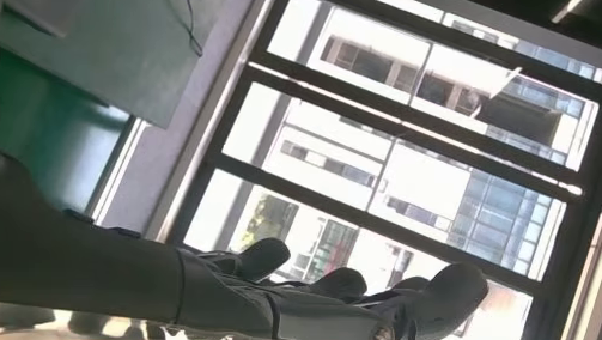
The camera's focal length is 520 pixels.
### Distance from pixel [587, 93] to pixel [363, 10]?
[a] 0.62 meters
[b] 1.29 meters
[b]

### depth of pixel [290, 111]
[a] 5.06 meters
[b] 2.87 meters
[b]

### Report the point-to-point distance between pixel [198, 126] and pixel [285, 194].
[a] 0.39 meters
[b] 0.60 meters
[c] 0.26 meters
[b]

### How far is pixel [290, 111] located from pixel [206, 207]?
[a] 5.32 meters
[b] 2.70 meters
[c] 1.37 meters
[d] 0.70 meters
[d]

### Can you tell me which is farther away, pixel [99, 190] or pixel [198, 126]?
[a] pixel [198, 126]
[b] pixel [99, 190]
[a]

### I want to know how far pixel [285, 194] is from the camera.
[a] 2.80 meters
[b] 5.26 meters
[a]

